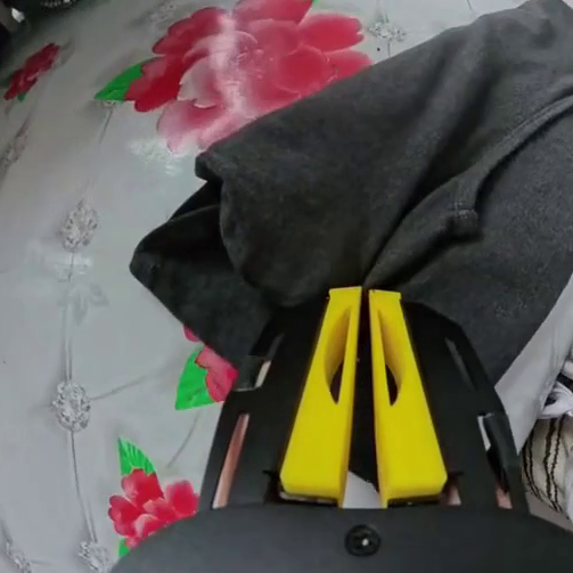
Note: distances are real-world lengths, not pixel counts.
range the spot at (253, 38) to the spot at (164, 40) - 93 mm
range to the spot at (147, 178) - 224 mm
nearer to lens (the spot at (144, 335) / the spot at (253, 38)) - the spot at (144, 335)
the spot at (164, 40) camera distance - 258 mm
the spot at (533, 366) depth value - 179 mm
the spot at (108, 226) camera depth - 219 mm
